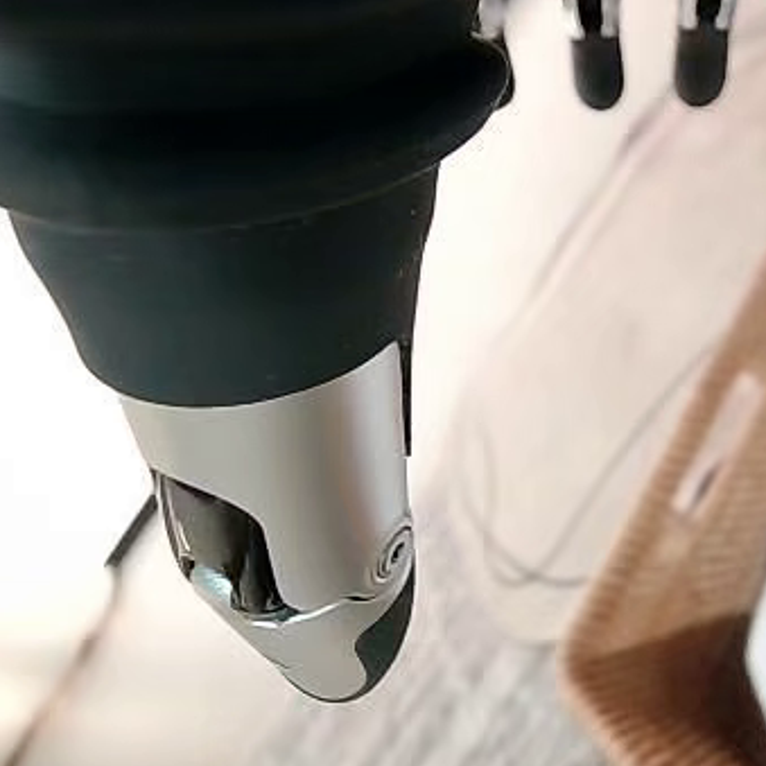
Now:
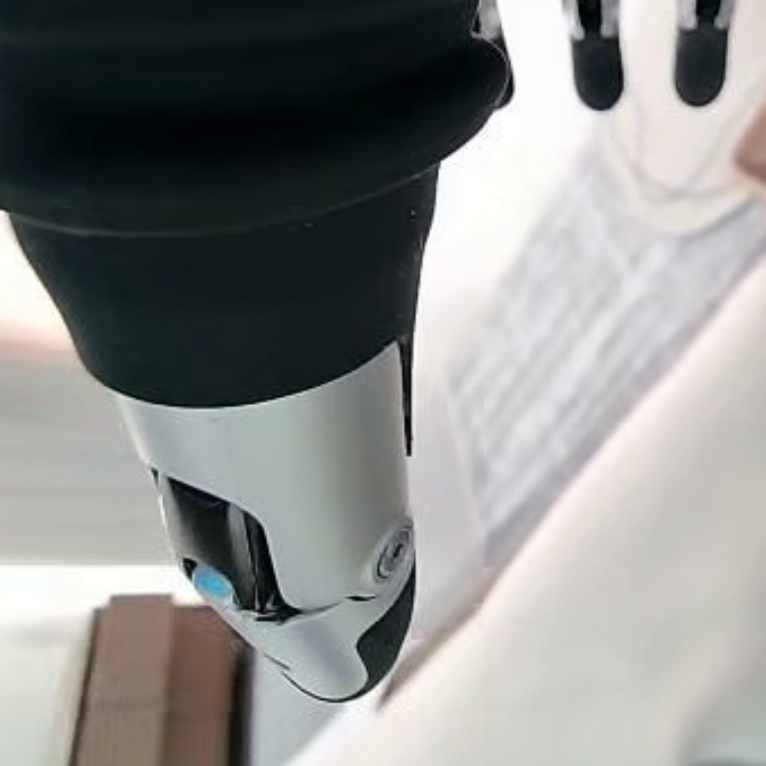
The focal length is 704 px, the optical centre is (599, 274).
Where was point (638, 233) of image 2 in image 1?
[481, 632]
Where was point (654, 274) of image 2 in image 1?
[499, 703]
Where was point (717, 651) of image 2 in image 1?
out of view
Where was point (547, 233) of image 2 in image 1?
hidden
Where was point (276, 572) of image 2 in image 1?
on the gripper
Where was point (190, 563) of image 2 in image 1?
on the gripper
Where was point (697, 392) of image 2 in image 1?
out of view
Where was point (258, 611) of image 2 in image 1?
on the gripper
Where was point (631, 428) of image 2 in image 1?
out of view
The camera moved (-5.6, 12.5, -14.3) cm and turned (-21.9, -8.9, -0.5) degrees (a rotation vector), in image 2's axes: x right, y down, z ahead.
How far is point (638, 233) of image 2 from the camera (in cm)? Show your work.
Match in image 1: (481, 632)
Lens distortion: small
Without the rotation = (481, 632) rotated by (21.9, 8.9, 0.5) degrees = (597, 333)
Shift in y = 333 − 233 = 100 px
Pixels from centre = 333 − 274 = 59 px
Depth = (focal length × move down − pixels from centre × move ahead) / shift = (704 × 12.5 − 59 × (-14.3)) / 100 = (8800 − (-843.7)) / 100 = 9643.7 / 100 = 96.4 cm
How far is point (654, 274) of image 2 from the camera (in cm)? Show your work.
Match in image 1: (499, 703)
Lens distortion: small
Without the rotation = (499, 703) rotated by (21.9, 8.9, 0.5) degrees = (614, 388)
Shift in y = 388 − 274 = 114 px
Pixels from centre = 388 − 274 = 114 px
Depth = (focal length × move down − pixels from centre × move ahead) / shift = (704 × 12.5 − 114 × (-14.3)) / 114 = (8800 − (-1630.2)) / 114 = 10430.2 / 114 = 91.5 cm
